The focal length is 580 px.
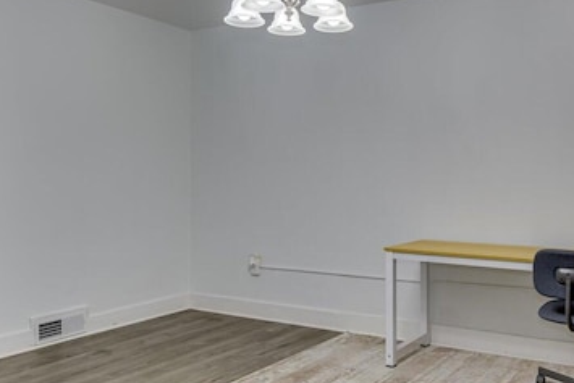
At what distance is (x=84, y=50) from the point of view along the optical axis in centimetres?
476

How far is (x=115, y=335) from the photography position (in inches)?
188

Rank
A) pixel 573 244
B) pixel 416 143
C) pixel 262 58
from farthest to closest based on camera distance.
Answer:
pixel 262 58
pixel 416 143
pixel 573 244

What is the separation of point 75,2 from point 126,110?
93 cm

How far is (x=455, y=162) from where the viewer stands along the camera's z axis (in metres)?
4.14

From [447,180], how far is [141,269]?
2734 mm

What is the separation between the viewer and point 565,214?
370 centimetres

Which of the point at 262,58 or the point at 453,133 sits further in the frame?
the point at 262,58

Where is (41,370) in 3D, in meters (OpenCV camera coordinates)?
(-1.54, 1.13, 3.97)

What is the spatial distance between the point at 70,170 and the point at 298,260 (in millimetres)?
1915

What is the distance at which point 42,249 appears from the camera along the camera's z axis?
454 cm

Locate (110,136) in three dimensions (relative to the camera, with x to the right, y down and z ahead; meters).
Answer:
(-1.42, -0.46, 4.99)

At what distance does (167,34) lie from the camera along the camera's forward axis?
17.7 ft

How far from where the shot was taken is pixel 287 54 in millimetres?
4956

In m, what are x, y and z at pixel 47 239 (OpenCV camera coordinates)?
(-1.74, 0.35, 4.57)

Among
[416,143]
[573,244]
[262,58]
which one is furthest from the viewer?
[262,58]

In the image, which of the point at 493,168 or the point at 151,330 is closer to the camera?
the point at 493,168

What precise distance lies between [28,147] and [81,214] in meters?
0.66

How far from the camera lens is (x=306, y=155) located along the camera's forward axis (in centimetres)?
488

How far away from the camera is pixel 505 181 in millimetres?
3932

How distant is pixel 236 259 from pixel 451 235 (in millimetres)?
2037

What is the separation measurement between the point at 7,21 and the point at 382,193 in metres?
2.93

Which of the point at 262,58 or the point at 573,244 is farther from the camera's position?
the point at 262,58
